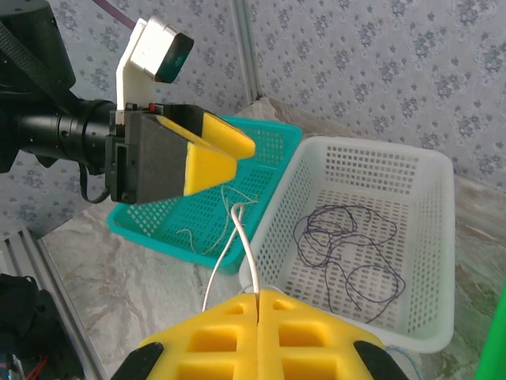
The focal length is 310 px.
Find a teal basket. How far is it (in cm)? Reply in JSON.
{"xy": [159, 226], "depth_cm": 63.4}
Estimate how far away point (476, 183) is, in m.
0.602
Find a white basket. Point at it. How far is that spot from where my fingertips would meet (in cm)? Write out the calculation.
Where the fingertips would meet: pixel (257, 307), depth ≈ 9.3 cm
White basket: pixel (405, 182), depth ≈ 57.5 cm
Forward = object depth - fingertip depth = 57.5 - 9.3 = 48.2 cm
Right of the fingertips ≈ 28.2 cm
Down from the fingertips ≈ -5.0 cm
Straight-line distance = √(forward² + right² + down²) = √(48.2² + 28.2² + (-5.0)²) = 56.1 cm
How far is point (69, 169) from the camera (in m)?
0.721
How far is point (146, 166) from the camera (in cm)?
19.9
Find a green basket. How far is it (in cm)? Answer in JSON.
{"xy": [492, 362], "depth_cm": 31.9}
